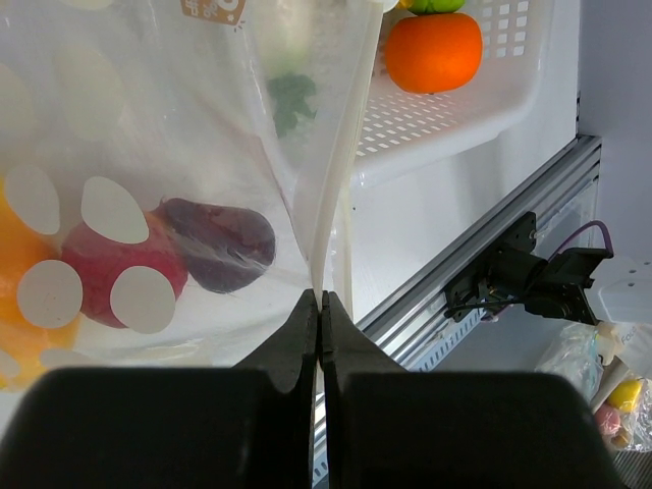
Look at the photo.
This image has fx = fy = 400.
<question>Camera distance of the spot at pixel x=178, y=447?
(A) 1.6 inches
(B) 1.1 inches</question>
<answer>(B)</answer>
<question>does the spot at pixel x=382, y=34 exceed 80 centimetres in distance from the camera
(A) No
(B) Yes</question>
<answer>(A)</answer>
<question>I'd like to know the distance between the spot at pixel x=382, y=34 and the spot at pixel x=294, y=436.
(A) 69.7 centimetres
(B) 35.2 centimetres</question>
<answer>(B)</answer>
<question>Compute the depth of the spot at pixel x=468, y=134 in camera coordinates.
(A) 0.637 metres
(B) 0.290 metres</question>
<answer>(B)</answer>
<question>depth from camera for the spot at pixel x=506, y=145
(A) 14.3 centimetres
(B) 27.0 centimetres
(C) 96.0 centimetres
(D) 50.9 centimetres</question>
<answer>(D)</answer>
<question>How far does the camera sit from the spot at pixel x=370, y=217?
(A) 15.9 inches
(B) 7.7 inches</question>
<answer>(A)</answer>
